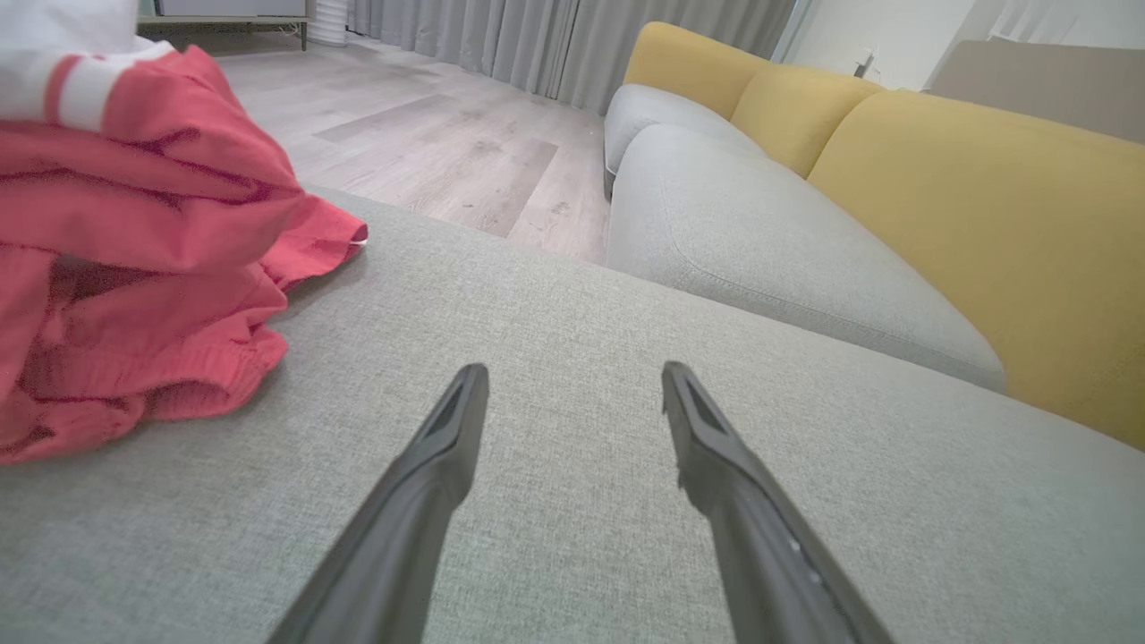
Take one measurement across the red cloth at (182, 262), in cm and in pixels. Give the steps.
True size ≈ 12.4 cm
Endpoints: (182, 55), (182, 418)
Apparent size = 418 − 55 = 363 px
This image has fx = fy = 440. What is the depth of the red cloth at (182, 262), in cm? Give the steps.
Depth = focal length × true size / apparent size = 440 × 12.4 / 363 = 15.0 cm
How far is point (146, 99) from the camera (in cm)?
11.9
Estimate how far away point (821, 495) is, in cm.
21.6
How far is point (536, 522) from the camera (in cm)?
16.7
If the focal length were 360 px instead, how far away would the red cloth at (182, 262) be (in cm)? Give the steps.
Depth = focal length × true size / apparent size = 360 × 12.4 / 363 = 12.3 cm
